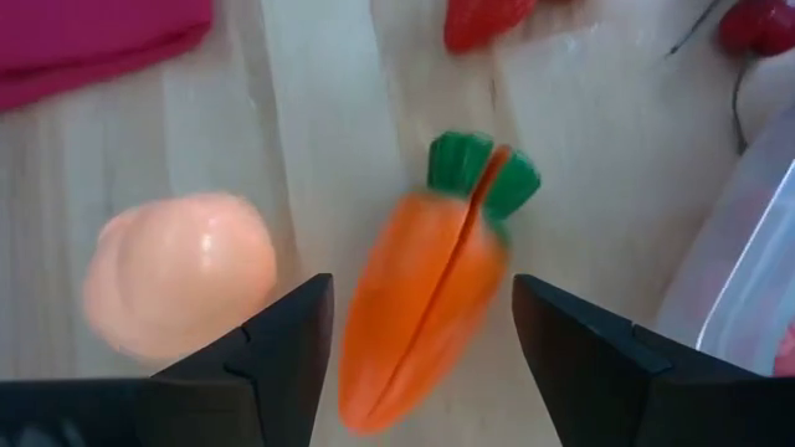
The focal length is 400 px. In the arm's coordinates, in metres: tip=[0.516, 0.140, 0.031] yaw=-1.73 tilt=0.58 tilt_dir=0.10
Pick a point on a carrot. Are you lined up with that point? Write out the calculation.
Carrot: at (427, 292)
Where the gripper would land: (438, 293)
Gap right in the picture ≈ -0.002 m
Gap up in the picture ≈ 0.001 m
Picture right, in the arm's axes = (cos(yaw), sin(yaw)) = (cos(-1.73), sin(-1.73)) = (-0.159, -0.987)
Picture up, in the arm's axes = (-sin(yaw), cos(yaw)) = (0.987, -0.159)
Move = gap right × picture right + gap up × picture up = -0.002 × (-0.159, -0.987) + 0.001 × (0.987, -0.159) = (0.001, 0.002) m
Goal = tip + move = (0.516, 0.140) + (0.001, 0.002) = (0.517, 0.142) m
Length of the move = √(0.001² + 0.002²) = 0.002 m
Lined up (within 0.02 m)? 0.002 < 0.02, so yes
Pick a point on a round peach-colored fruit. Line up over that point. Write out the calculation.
Round peach-colored fruit: at (180, 273)
Where the gripper would land: (438, 293)
Gap right in the picture ≈ -0.081 m
Gap up in the picture ≈ 0.006 m
Picture right, in the arm's axes = (cos(yaw), sin(yaw)) = (cos(-1.73), sin(-1.73)) = (-0.159, -0.987)
Picture up, in the arm's axes = (-sin(yaw), cos(yaw)) = (0.987, -0.159)
Move = gap right × picture right + gap up × picture up = -0.081 × (-0.159, -0.987) + 0.006 × (0.987, -0.159) = (0.019, 0.079) m
Goal = tip + move = (0.516, 0.140) + (0.019, 0.079) = (0.535, 0.219) m
Length of the move = √(0.019² + 0.079²) = 0.081 m
Lined up before the move (within 0.02 m)? 0.081 ≥ 0.02, so no
